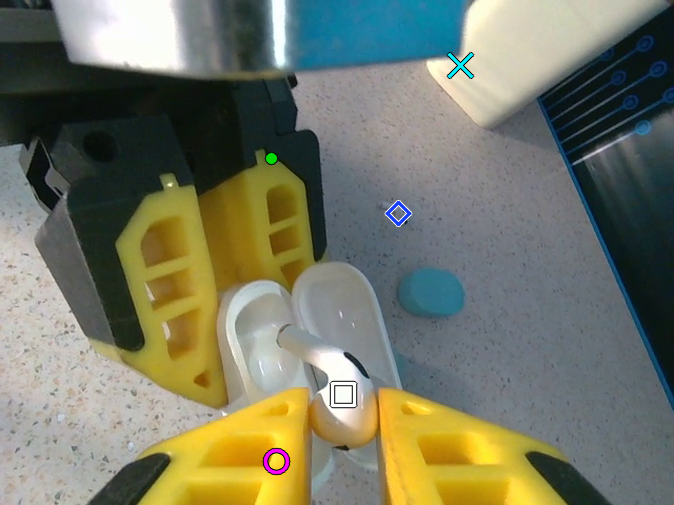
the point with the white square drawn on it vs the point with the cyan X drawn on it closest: The point with the white square drawn on it
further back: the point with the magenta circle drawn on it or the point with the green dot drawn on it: The point with the green dot drawn on it
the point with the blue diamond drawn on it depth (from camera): 38.7 cm
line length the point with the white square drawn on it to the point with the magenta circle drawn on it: 2.5 cm
